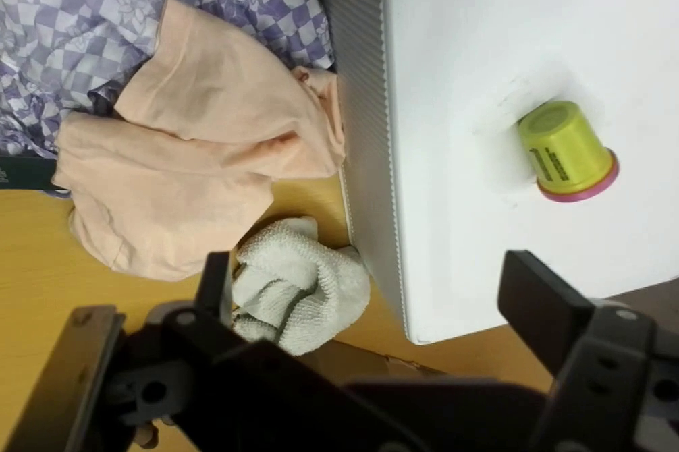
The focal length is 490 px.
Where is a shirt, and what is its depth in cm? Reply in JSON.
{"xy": [180, 184], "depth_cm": 41.8}
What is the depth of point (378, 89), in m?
0.326
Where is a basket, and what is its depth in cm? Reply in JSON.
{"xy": [457, 244], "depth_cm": 38.9}
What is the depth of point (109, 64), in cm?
36.5
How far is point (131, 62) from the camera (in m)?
0.369
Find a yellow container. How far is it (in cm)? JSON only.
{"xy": [566, 148], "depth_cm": 31.3}
